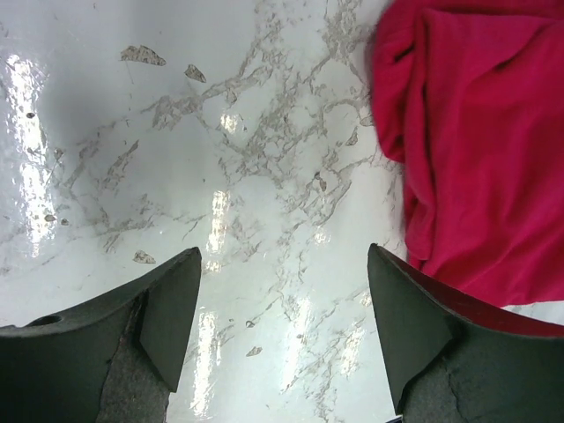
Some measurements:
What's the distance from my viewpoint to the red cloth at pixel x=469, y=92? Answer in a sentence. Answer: The range from the camera to the red cloth is 19.3 cm.
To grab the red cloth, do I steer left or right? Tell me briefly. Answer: The red cloth lies to the gripper's right.
